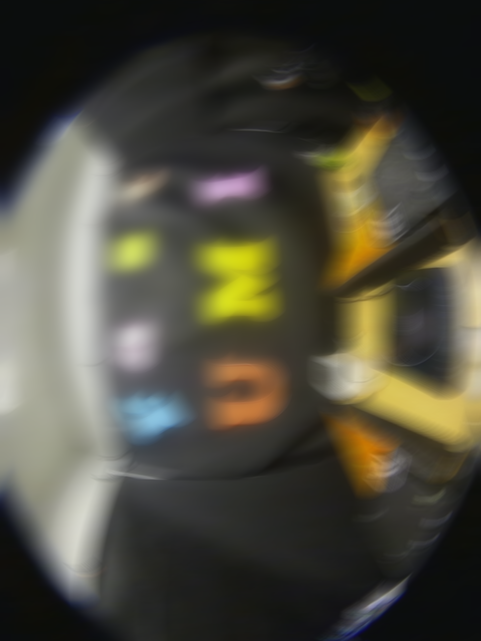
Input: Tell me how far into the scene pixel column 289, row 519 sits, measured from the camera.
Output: Somewhere near 21.1 inches.
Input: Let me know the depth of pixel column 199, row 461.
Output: It's 32.6 inches away.
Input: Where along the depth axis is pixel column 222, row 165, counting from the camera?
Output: It's roughly 33.4 inches from the lens.
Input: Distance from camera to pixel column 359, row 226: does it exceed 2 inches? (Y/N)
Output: Y.
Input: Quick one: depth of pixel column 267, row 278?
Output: Roughly 34.0 inches.
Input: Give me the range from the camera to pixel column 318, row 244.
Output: Somewhere near 33.1 inches.
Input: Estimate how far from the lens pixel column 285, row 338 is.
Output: About 33.4 inches.
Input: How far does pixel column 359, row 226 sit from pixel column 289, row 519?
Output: approx 37.1 inches
